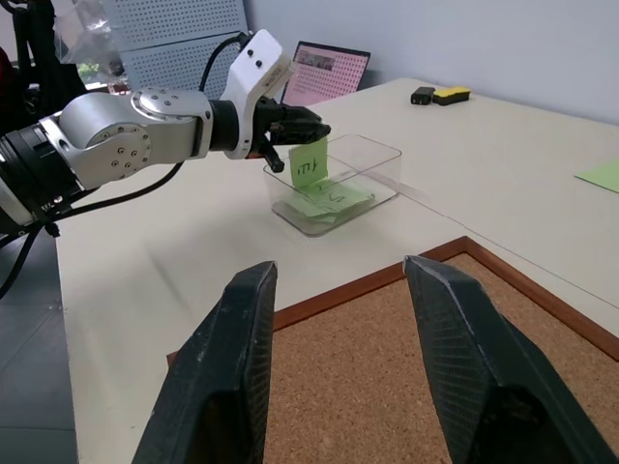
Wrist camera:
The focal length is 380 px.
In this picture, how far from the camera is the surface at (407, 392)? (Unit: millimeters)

approx. 243 millimeters

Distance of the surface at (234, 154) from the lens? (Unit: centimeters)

approx. 38.2 centimeters

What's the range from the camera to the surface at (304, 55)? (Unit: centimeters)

approx. 112.6 centimeters

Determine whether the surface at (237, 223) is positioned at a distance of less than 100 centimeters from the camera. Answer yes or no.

yes

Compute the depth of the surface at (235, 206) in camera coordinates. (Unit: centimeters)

approx. 49.4 centimeters

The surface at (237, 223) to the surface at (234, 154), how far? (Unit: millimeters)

approx. 104 millimeters

